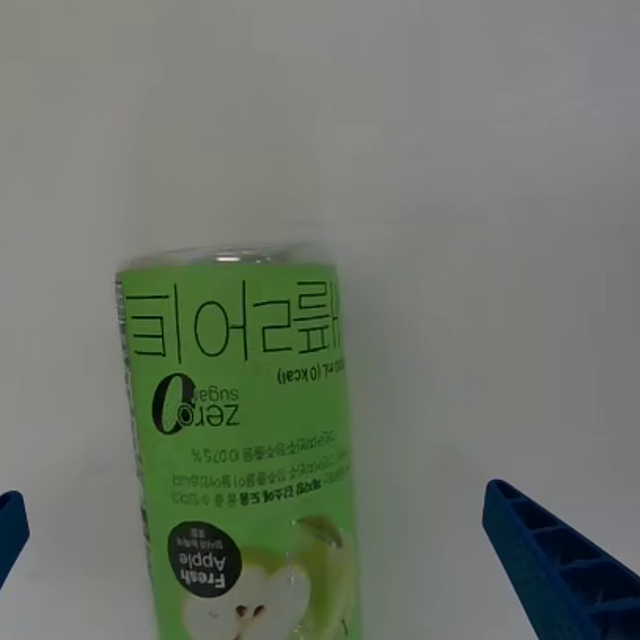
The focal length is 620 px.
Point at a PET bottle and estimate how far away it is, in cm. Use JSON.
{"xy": [249, 530], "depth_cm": 15.7}
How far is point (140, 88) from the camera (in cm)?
21.3
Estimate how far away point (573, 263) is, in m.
0.172
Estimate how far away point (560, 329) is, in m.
0.177
